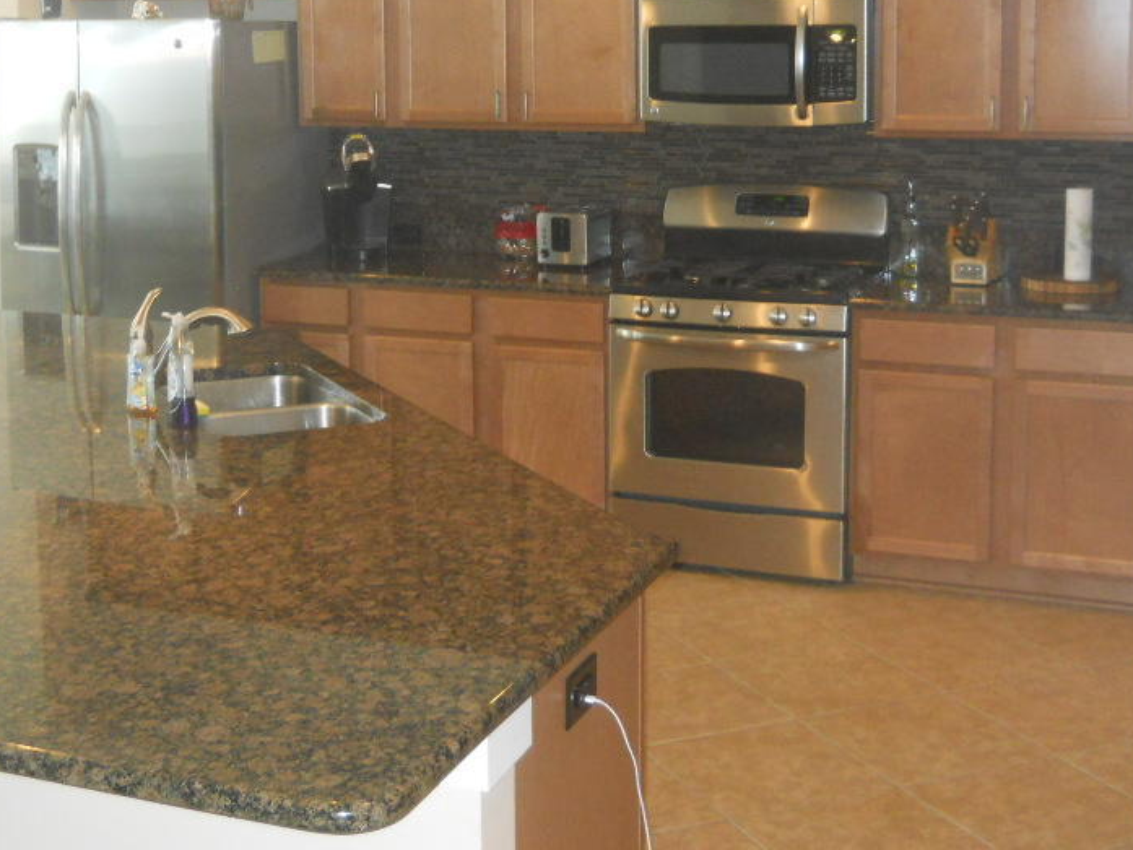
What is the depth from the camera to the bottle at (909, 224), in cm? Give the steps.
Edges: (913, 179), (902, 277)
True size across the line of sight ≈ 32.0 cm
Apparent size = √((913 - 902)² + (277 - 179)²) = 99 px
Focal length ≈ 1780 px
Depth = focal length · true size / apparent size = 1780 · 32.0 / 99 = 575.4 cm
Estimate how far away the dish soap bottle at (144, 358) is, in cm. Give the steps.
Edges: (149, 290), (142, 415)
True size across the line of sight ≈ 27.3 cm
Apparent size = √((149 - 142)² + (415 - 290)²) = 125 px
Depth = focal length · true size / apparent size = 1780 · 27.3 / 125 = 388.8 cm
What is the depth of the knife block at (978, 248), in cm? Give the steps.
Edges: (972, 198), (976, 288)
True size across the line of sight ≈ 29.4 cm
Apparent size = √((976 - 972)² + (288 - 198)²) = 90 px
Depth = focal length · true size / apparent size = 1780 · 29.4 / 90 = 581.5 cm
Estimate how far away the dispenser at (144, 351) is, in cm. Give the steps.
Edges: (150, 289), (144, 415)
True size across the line of sight ≈ 27.5 cm
Apparent size = √((150 - 144)² + (415 - 289)²) = 126 px
Depth = focal length · true size / apparent size = 1780 · 27.5 / 126 = 388.5 cm
